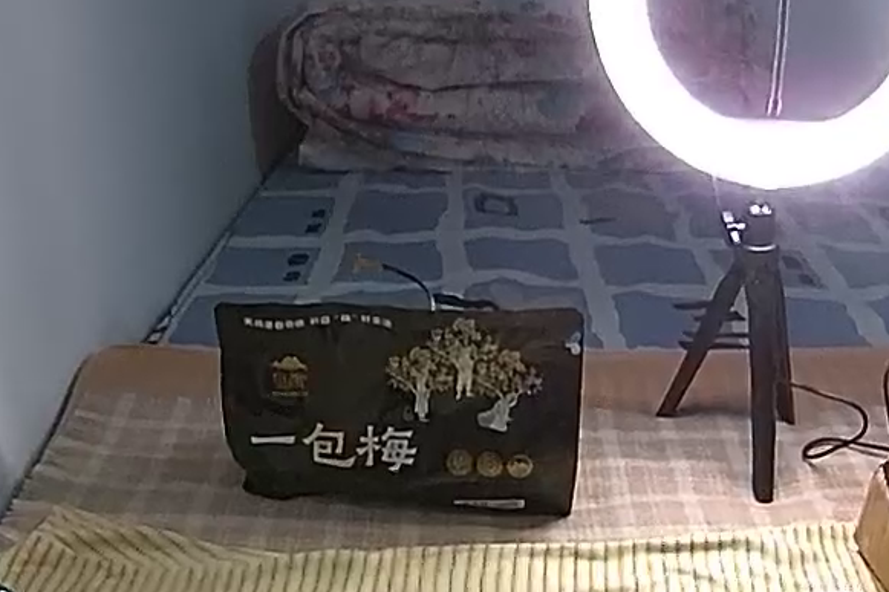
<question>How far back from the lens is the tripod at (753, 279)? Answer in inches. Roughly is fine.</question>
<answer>24 in or so.</answer>
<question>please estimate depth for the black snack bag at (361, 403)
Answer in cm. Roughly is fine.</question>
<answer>It's about 61 cm away.</answer>
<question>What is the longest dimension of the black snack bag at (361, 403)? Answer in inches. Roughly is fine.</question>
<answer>Best guess, 9 in.</answer>
